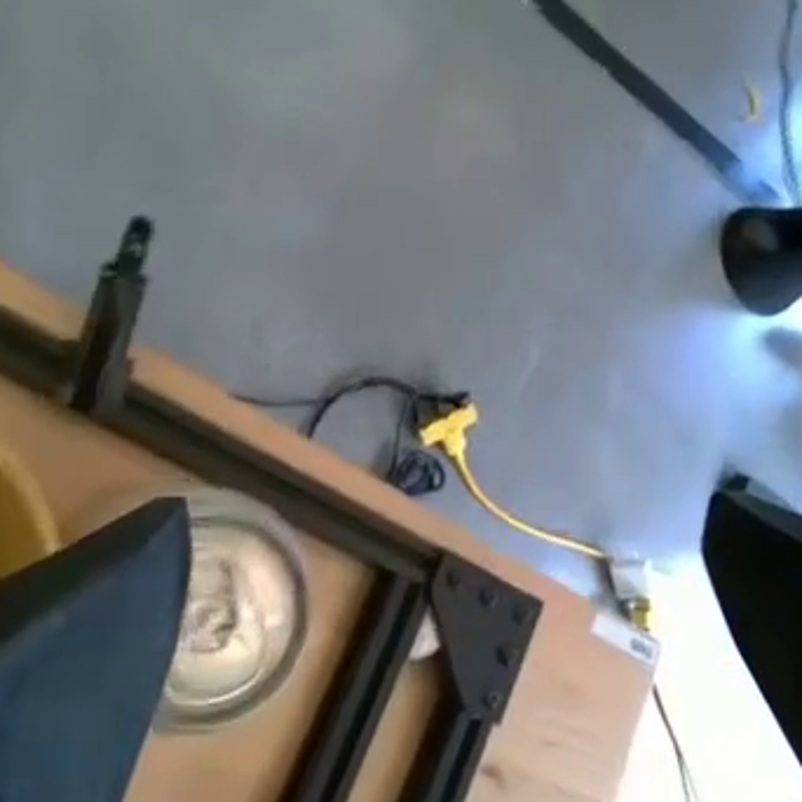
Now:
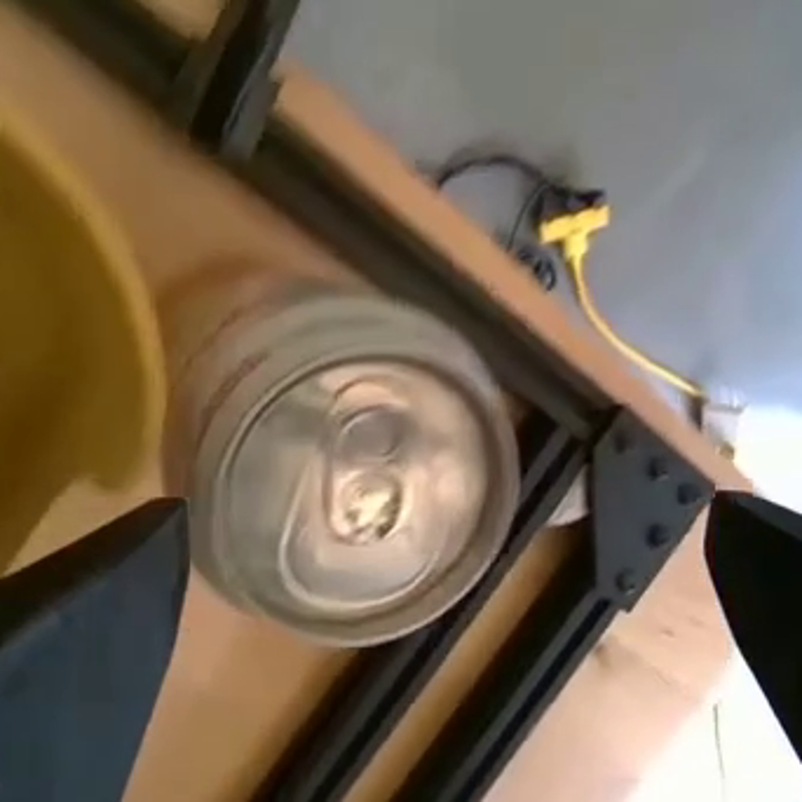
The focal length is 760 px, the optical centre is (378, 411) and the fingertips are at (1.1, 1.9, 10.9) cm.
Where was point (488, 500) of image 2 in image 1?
[299, 618]
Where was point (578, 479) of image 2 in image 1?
[426, 617]
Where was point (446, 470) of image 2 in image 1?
[263, 596]
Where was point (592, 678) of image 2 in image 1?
[492, 799]
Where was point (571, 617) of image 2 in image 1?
[451, 740]
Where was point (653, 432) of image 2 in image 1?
[474, 566]
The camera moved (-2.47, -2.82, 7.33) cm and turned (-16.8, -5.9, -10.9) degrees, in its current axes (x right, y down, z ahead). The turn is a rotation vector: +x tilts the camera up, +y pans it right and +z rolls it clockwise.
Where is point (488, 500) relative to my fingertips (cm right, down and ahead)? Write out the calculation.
Same point in image 1: (299, 618)
Lens distortion: small
With the camera's turn undone = (299, 618) rotated by (16.8, 5.9, 10.9) degrees = (363, 380)
Shift in x = 363 - 488 = -125 px
Pixels from centre = 363 - 378 = -15 px
Depth = (focal length * move right - pixels from centre * move ahead) / shift = (760 * (-2.47) - (-15) * 7.33) / (-125) = (-1877.2 - (-109.95)) / (-125) = -1767.25 / (-125) = 14.1 cm
Right of the camera = (x - centre x) * depth / focal length = (488 - 378) * 14.1 / 760 = 2.0 cm
Down from the camera = (y - centre y) * depth / focal length = (500 - 411) * 14.1 / 760 = 1.7 cm
Offset = (right, down, depth) - fingertips = (2.0, 1.7, 14.1) - (1.1, 1.9, 10.9) = (0.9, -0.2, 3.2) cm
Between the fingers? no
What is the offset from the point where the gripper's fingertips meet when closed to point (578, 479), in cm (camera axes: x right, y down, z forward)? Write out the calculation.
Same point in image 1: (426, 617)
Lens distortion: small
With the camera's turn undone = (426, 617) rotated by (16.8, 5.9, 10.9) degrees = (484, 404)
Shift in x = 484 - 578 = -94 px
Pixels from centre = 484 - 378 = 106 px
Depth = (focal length * move right - pixels from centre * move ahead) / shift = (760 * (-2.47) - 106 * 7.33) / (-94) = (-1877.2 - 776.98) / (-94) = -2654.18 / (-94) = 28.2 cm
Right of the camera = (x - centre x) * depth / focal length = (578 - 378) * 28.2 / 760 = 7.4 cm
Down from the camera = (y - centre y) * depth / focal length = (479 - 411) * 28.2 / 760 = 2.5 cm
Offset = (right, down, depth) - fingertips = (7.4, 2.5, 28.2) - (1.1, 1.9, 10.9) = (6.3, 0.6, 17.3) cm
Between the fingers? no
